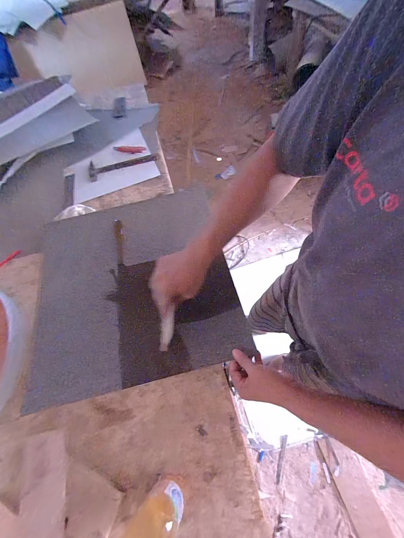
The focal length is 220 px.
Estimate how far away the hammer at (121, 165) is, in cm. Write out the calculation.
Opposite edges: (88, 168), (155, 161)
Actual span across the view ≈ 27.1 cm
Apparent span = √((155 - 88)² + (168 - 161)²) = 67 px
Depth = focal length × actual span / apparent span = 220 × 27.1 / 67 = 89.0 cm
